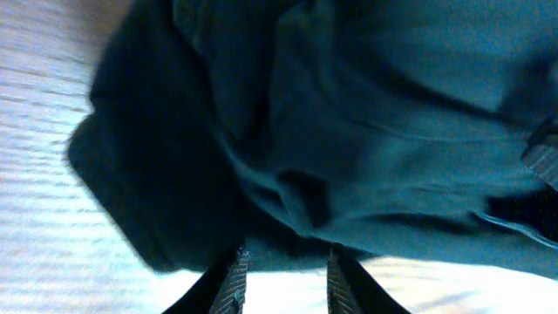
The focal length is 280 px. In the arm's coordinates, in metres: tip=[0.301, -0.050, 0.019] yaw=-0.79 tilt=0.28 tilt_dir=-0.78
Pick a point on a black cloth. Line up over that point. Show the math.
Black cloth: at (283, 133)
Spot straight below the gripper: (261, 211)
Gap right in the picture ≈ 0.009 m
Gap up in the picture ≈ 0.035 m
Picture right, in the arm's axes = (cos(yaw), sin(yaw)) = (cos(-0.79), sin(-0.79)) = (0.704, -0.710)
Picture up, in the arm's axes = (-sin(yaw), cos(yaw)) = (0.710, 0.704)
Move = gap right × picture right + gap up × picture up = 0.009 × (0.704, -0.710) + 0.035 × (0.710, 0.704) = (0.031, 0.018) m
New position = tip + move = (0.301, -0.050) + (0.031, 0.018) = (0.332, -0.032) m
Distance to move = √(0.031² + 0.018²) = 0.036 m
Lined up to begin with (within 0.02 m)? 0.036 ≥ 0.02, so no
